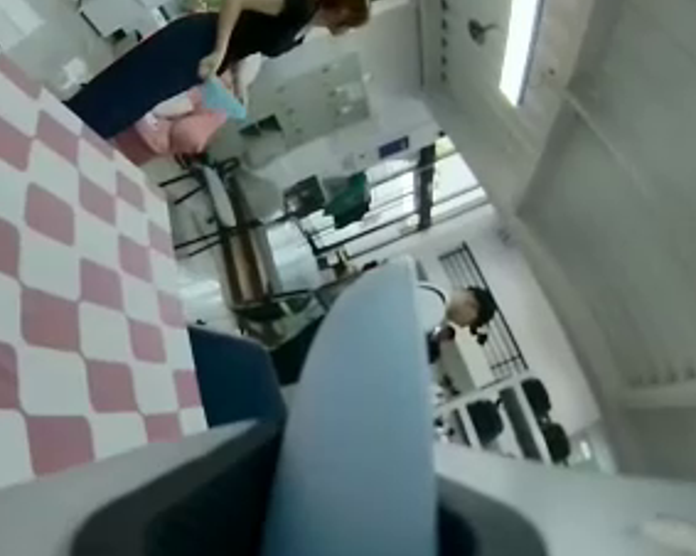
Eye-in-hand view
From the camera, how far is the plate at (343, 535)? -> 3.0 inches.
what's the real distance the plate at (343, 535) to pixel (239, 215) -> 103.2 inches.
What's the depth of pixel (352, 111) in this frame? -> 148.8 inches.
I'd like the distance from the camera to pixel (20, 143). -> 13.6 inches.
From where this photo was taken, how far away is pixel (70, 161)? -> 17.3 inches.
Hey, which is nearer the camera, pixel (239, 215) or pixel (345, 429)? -> Pixel (345, 429).
am i right that pixel (1, 323) is further from camera than pixel (197, 129)
(Y/N) -> N.
dist pixel (70, 161) to pixel (1, 323)? -> 11.4 inches.
